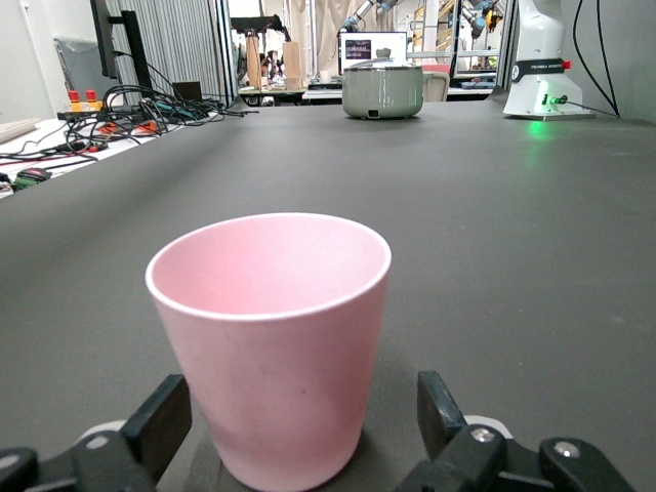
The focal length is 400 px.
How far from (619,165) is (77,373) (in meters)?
0.671

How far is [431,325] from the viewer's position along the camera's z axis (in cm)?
22.5

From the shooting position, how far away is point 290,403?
0.109 metres

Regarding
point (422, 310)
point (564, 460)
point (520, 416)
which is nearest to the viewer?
point (564, 460)

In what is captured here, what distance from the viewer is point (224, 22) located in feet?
5.620

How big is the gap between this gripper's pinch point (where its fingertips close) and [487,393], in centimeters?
8.1

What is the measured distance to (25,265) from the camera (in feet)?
1.036

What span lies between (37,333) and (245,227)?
0.170m

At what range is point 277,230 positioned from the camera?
0.153 meters

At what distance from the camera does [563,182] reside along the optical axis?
0.486 m

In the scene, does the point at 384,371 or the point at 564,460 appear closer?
the point at 564,460

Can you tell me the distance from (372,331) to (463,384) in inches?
3.54

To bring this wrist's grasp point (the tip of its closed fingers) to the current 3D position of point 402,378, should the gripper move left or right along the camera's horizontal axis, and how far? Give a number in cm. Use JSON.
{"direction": "right", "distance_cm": 4.4}

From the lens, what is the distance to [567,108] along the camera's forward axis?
3.439 feet

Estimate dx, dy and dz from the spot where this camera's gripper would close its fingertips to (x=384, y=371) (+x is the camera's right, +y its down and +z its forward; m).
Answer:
(0.036, -0.004, 0.027)

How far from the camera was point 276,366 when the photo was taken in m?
0.101

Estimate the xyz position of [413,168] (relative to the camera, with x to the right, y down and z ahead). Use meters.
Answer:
(0.120, -0.119, 0.581)

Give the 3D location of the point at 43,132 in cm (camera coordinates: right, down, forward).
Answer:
(-85.7, -35.0, 117.1)

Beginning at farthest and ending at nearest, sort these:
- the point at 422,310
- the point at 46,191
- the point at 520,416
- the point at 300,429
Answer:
the point at 46,191, the point at 422,310, the point at 520,416, the point at 300,429

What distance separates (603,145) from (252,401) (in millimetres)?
817

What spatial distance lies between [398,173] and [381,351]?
392mm

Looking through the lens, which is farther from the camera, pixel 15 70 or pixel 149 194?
pixel 15 70

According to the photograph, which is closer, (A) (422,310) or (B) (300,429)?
(B) (300,429)

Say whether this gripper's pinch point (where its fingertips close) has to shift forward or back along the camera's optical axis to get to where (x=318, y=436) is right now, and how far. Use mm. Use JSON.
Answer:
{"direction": "back", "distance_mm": 43}

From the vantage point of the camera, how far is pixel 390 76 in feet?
3.608

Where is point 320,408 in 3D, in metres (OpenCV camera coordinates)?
(-0.003, 0.046, 0.115)

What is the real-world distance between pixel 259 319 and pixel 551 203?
0.415m
